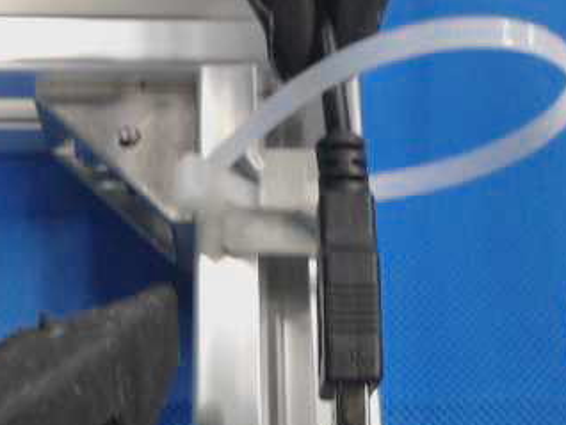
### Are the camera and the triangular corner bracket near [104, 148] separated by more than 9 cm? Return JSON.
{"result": true}

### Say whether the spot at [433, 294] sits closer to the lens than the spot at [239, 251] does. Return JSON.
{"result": false}

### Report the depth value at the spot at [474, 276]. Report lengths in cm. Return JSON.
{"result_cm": 22.1}

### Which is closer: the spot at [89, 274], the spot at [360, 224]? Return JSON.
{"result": "spot at [360, 224]"}

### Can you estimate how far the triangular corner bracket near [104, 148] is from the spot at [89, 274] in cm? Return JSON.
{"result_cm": 2.8}

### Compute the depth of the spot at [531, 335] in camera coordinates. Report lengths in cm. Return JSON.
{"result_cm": 21.5}

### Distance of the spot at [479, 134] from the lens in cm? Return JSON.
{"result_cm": 23.7}

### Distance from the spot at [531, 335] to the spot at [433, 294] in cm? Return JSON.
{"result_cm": 2.0}

